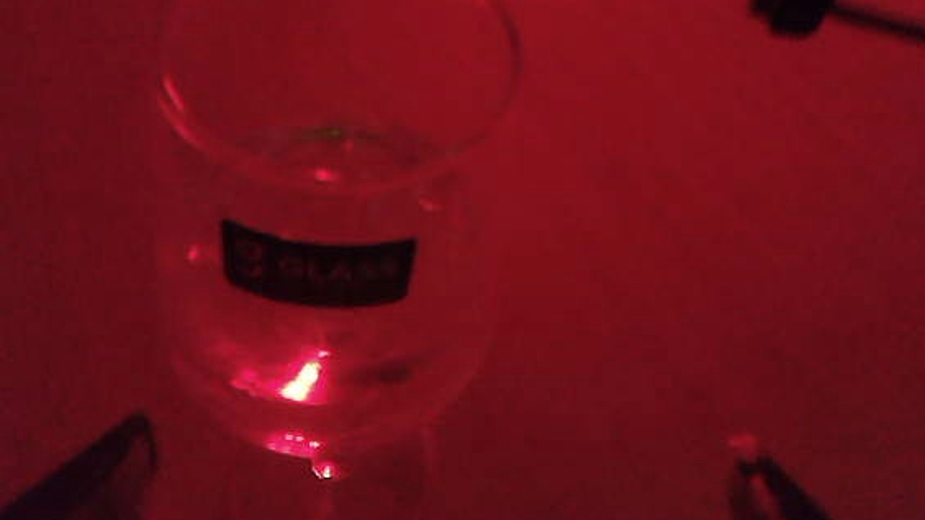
If the jaws kept going straight ahead, would they pass within 4 cm of the dark label located at (320, 265)?
=> Yes
How much more forward travel do the fingers need to be level with the dark label located at (320, 265)? Measure in centimetres.
=> 2.4
